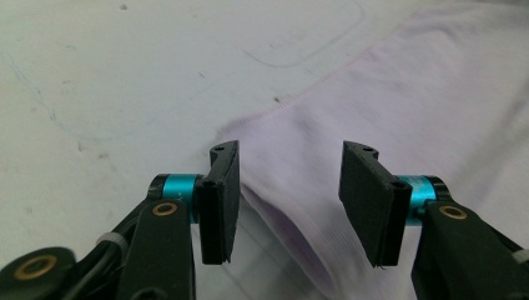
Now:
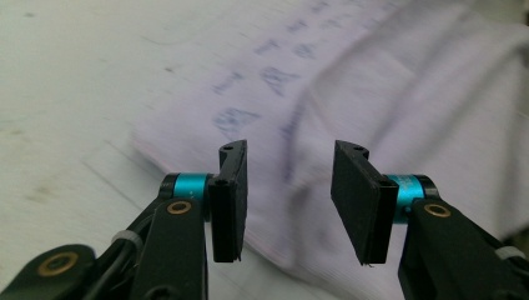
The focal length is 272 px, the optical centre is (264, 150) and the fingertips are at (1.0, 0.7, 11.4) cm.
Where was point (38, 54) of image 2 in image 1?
[130, 56]
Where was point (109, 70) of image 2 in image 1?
[207, 89]
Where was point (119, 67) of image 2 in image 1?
[219, 87]
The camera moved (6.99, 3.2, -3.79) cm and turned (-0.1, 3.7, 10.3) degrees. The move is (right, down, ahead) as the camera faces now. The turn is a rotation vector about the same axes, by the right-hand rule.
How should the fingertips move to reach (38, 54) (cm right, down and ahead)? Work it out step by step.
In image 1: (130, 56)
Lens distortion: small
With the camera's turn undone = (130, 56) rotated by (0.1, -3.7, -10.3) degrees = (92, 80)
Shift in x = 92 − 38 = 54 px
Pixels from centre = 92 − 264 = -172 px
Depth = (focal length × move right − pixels from centre × move ahead) / shift = (272 × 6.99 − (-172) × (-3.79)) / 54 = (1901.28 − 651.88) / 54 = 1249.4 / 54 = 23.1 cm
Right of the camera ≈ -19.5 cm
Down from the camera ≈ -8.2 cm
From the fingertips = (right, down, depth) − fingertips = (-19.5, -8.2, 23.1) − (1.0, 0.7, 11.4) = (-20.5, -8.9, 11.7) cm
Between the fingers? no
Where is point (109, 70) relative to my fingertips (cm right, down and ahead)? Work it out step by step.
In image 1: (207, 89)
Lens distortion: small
With the camera's turn undone = (207, 89) rotated by (0.1, -3.7, -10.3) degrees = (178, 100)
Shift in x = 178 − 109 = 69 px
Pixels from centre = 178 − 264 = -86 px
Depth = (focal length × move right − pixels from centre × move ahead) / shift = (272 × 6.99 − (-86) × (-3.79)) / 69 = (1901.28 − 325.94) / 69 = 1575.34 / 69 = 22.8 cm
Right of the camera ≈ -13.2 cm
Down from the camera ≈ -6.7 cm
From the fingertips = (right, down, depth) − fingertips = (-13.2, -6.7, 22.8) − (1.0, 0.7, 11.4) = (-14.2, -7.4, 11.4) cm
Between the fingers? no
